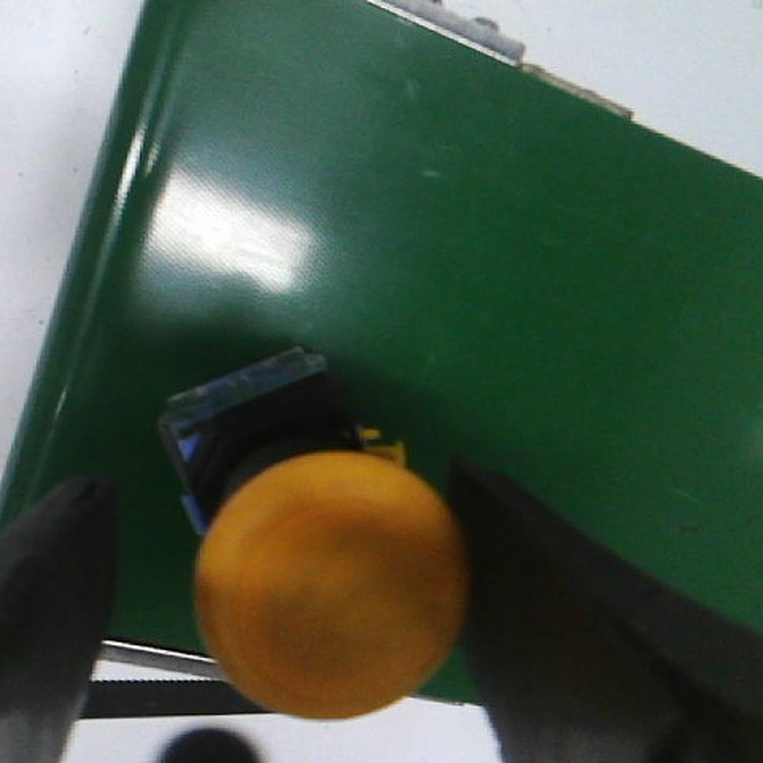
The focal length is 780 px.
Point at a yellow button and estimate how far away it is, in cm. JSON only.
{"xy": [333, 573], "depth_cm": 10.9}
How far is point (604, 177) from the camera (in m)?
0.183
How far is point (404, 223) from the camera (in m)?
0.175
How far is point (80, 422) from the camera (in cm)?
16.8
